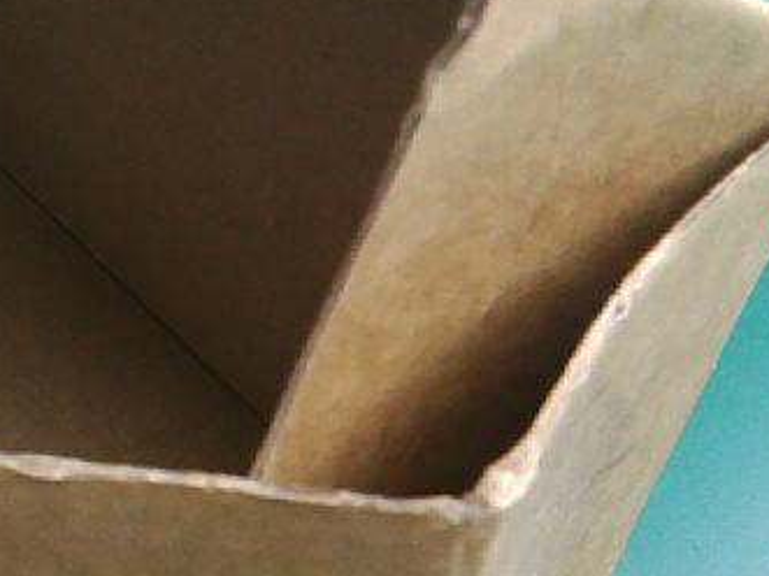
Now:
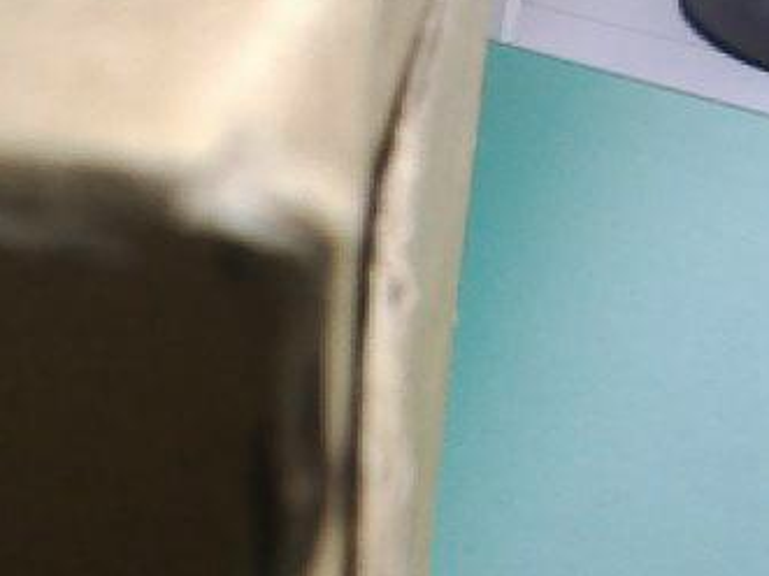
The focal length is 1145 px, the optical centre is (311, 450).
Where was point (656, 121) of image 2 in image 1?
out of view
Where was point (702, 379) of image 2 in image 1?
out of view
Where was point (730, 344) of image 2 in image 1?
out of view
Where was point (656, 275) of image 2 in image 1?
out of view
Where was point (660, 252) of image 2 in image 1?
out of view
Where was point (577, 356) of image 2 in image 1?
out of view
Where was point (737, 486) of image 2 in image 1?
out of view
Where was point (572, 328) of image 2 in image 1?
out of view
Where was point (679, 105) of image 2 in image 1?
out of view
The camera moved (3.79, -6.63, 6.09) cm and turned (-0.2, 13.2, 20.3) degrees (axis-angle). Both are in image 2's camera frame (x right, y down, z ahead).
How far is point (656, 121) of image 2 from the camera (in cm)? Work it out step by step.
In image 1: out of view, so can't triangulate
Estimated depth ≈ 49.0 cm
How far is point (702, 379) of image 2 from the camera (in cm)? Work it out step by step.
In image 1: out of view, so can't triangulate
Estimated depth ≈ 38.3 cm
